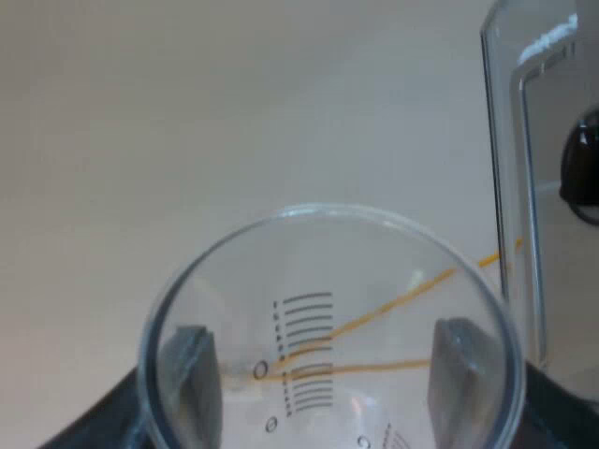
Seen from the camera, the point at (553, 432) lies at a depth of 73 millimetres.
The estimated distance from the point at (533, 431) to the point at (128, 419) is 55 millimetres.
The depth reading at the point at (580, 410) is 79 millimetres.
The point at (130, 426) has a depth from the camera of 78 millimetres.
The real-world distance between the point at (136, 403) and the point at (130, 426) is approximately 6 millimetres.
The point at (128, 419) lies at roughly 80 millimetres from the camera.
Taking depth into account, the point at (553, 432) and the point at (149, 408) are 55 millimetres apart.
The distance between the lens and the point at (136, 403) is 84 millimetres.
